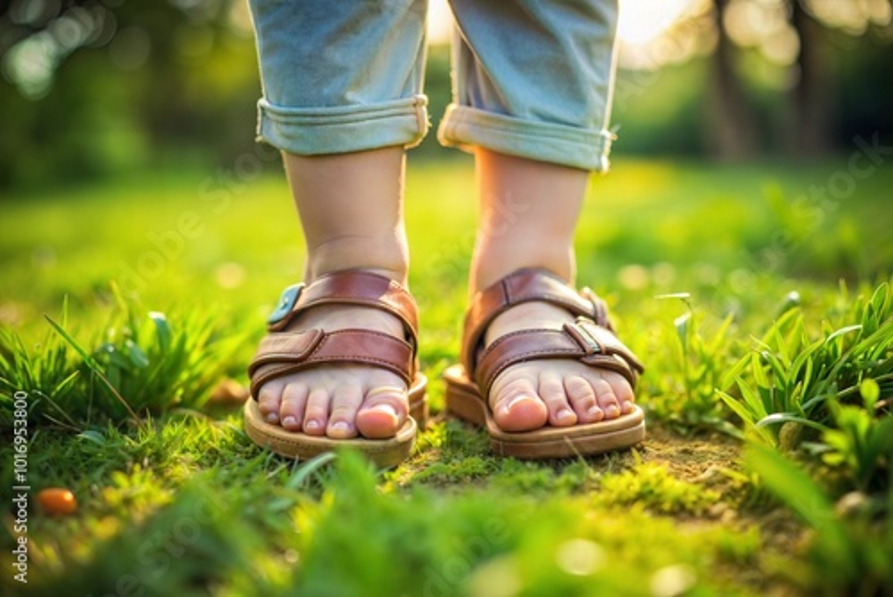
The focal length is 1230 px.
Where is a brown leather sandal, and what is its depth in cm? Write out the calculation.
Pixel: (533, 347)
Edge pixels: (474, 297), (624, 447)
Apparent size = sqrt((624 - 474)^2 + (447 - 297)^2) = 212 px
Actual size: about 9.2 cm
Distance from the camera = focal length * actual size / apparent size = 1230 * 9.2 / 212 = 53.4 cm
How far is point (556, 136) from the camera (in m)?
0.551
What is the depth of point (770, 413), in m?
0.494
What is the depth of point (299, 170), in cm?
53.3
